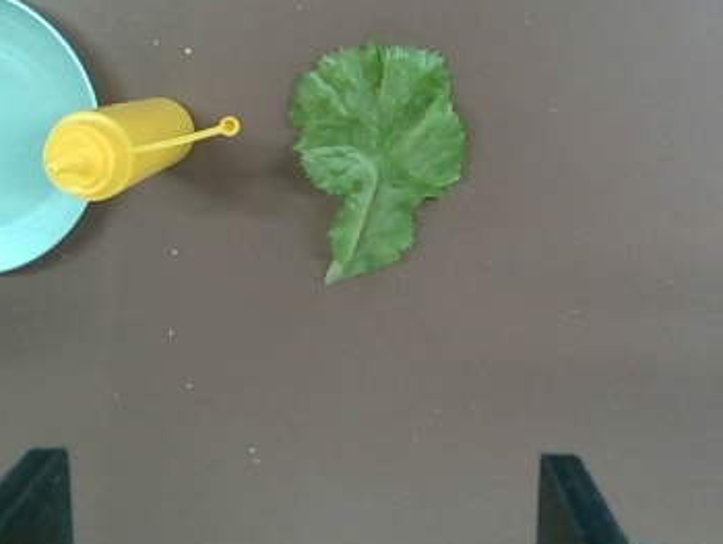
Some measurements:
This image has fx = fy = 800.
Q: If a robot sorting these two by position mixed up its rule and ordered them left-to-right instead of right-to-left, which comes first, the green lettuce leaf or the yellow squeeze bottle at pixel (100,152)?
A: the yellow squeeze bottle
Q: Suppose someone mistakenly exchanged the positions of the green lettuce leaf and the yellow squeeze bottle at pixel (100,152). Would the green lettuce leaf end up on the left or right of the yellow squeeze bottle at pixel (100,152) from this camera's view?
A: left
